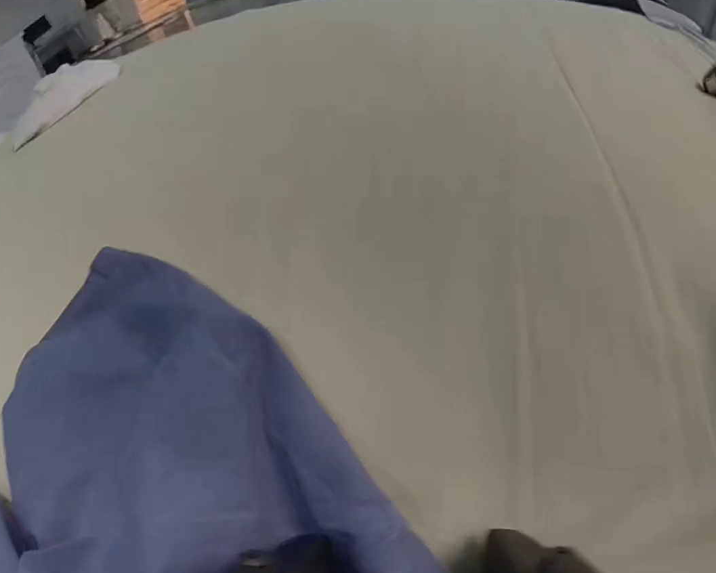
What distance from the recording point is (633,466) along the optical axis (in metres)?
0.091

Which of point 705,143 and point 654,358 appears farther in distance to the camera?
point 705,143

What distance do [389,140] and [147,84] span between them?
40.6 cm

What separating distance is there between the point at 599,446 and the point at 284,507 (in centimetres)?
12.9

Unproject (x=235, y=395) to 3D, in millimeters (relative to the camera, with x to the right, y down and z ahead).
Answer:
(-61, 50, 178)

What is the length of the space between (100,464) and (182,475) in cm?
5.6

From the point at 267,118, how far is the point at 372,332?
195 millimetres

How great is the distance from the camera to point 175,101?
334mm

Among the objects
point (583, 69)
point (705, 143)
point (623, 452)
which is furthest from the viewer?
point (583, 69)

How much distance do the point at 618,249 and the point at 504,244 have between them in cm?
5.3

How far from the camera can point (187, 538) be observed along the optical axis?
0.461 ft

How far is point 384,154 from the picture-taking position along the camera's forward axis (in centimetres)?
20.4

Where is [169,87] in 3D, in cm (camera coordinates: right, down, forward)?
(-21.7, -23.4, 38.0)

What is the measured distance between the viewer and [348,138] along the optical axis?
0.220 meters

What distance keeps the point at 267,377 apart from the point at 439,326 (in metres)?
0.091

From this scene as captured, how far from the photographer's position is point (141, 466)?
16.5 cm

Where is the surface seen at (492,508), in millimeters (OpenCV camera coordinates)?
(39, 64, 94)

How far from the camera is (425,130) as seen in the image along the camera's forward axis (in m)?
0.216

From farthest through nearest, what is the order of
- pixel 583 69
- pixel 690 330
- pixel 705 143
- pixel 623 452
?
1. pixel 583 69
2. pixel 705 143
3. pixel 690 330
4. pixel 623 452

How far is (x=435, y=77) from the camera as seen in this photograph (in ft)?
0.871

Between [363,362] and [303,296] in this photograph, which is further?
[303,296]

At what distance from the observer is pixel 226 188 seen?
210 millimetres
